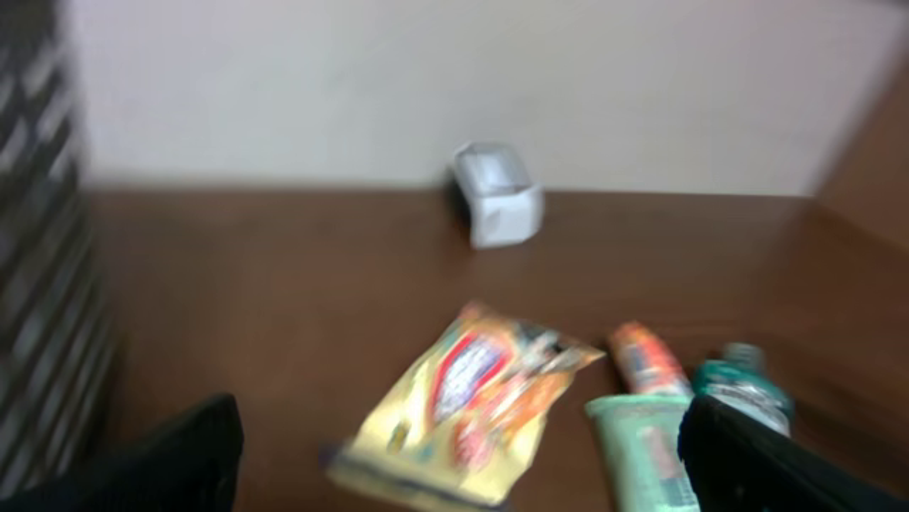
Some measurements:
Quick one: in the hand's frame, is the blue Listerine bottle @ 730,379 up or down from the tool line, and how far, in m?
Down: 0.200m
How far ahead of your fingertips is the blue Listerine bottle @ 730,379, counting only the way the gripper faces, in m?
~0.243m
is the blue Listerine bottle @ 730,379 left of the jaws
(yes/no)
No
